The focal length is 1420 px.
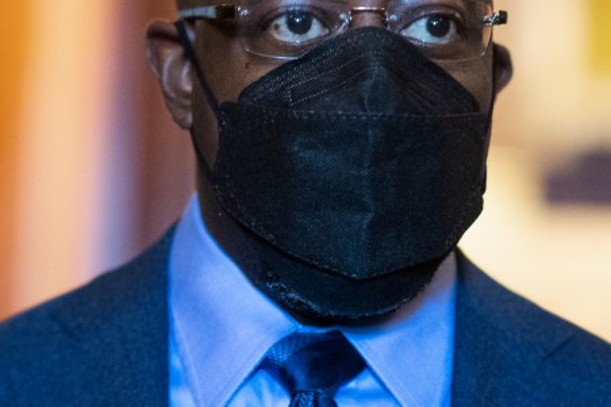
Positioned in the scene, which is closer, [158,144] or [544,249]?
[158,144]

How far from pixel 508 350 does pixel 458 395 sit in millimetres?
105

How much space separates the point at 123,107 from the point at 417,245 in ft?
7.47

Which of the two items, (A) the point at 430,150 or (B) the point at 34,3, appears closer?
(A) the point at 430,150

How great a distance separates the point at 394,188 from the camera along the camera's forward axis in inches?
64.2

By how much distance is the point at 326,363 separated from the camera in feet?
5.61

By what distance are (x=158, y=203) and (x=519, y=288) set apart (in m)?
1.73

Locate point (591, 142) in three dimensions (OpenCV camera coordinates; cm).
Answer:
(104, -22, 511)

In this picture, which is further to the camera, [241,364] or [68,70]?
[68,70]

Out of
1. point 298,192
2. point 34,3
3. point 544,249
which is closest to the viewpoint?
point 298,192

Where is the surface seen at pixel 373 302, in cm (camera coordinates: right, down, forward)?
(8, 12, 165)

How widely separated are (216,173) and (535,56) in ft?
12.0

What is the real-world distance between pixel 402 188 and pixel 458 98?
0.17m

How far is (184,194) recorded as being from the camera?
13.4ft

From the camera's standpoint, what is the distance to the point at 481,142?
5.71 ft

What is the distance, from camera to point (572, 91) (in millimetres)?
5218

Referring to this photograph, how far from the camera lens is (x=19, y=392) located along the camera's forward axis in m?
1.74

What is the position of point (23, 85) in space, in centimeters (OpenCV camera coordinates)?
(-69, -29, 350)

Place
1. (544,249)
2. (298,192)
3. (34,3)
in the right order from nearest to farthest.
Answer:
1. (298,192)
2. (34,3)
3. (544,249)

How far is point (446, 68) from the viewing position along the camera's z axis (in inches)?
69.5

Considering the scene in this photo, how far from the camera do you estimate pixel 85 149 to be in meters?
3.68

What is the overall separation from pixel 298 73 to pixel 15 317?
1.67ft

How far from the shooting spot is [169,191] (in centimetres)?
404
